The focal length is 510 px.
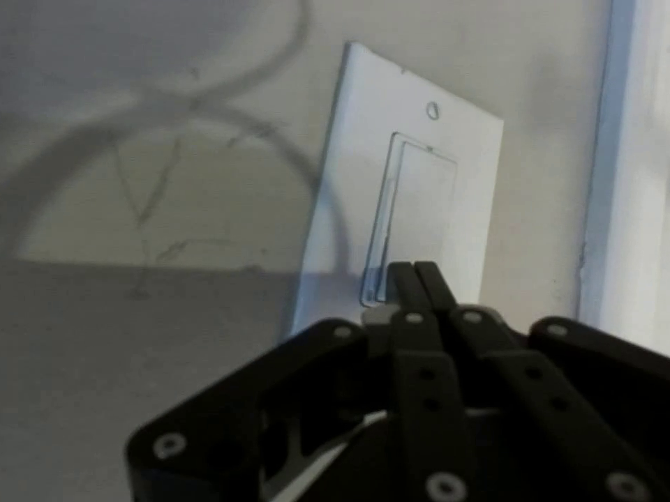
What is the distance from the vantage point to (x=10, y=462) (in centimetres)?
13.0

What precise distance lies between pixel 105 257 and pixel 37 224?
1.9 cm

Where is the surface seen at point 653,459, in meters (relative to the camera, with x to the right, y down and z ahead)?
(0.058, 0.038, 0.094)

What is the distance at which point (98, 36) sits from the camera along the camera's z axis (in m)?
0.144

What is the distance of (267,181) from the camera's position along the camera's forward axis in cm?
17.0

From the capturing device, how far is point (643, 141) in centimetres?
27.1

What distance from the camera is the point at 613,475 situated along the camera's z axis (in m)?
0.072

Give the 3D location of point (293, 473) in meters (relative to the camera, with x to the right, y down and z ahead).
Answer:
(-0.009, 0.050, 0.114)

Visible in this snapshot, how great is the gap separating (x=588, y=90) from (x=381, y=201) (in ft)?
0.486

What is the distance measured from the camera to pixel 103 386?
14.2 centimetres

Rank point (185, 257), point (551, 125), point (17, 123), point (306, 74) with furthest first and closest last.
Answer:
point (551, 125)
point (306, 74)
point (185, 257)
point (17, 123)

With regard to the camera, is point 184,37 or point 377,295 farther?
point 377,295

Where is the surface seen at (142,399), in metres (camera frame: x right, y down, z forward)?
(-0.056, 0.043, 0.147)

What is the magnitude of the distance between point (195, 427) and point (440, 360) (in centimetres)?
5.0

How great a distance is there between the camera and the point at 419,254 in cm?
20.1

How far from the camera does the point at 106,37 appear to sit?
0.477 ft

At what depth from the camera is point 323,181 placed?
0.181 m

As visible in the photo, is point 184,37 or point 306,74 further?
point 306,74

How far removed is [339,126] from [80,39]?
0.086m

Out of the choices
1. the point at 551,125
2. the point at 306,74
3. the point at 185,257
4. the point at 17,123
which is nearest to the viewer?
the point at 17,123

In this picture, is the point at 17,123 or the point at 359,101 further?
the point at 359,101

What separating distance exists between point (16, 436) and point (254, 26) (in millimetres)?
141
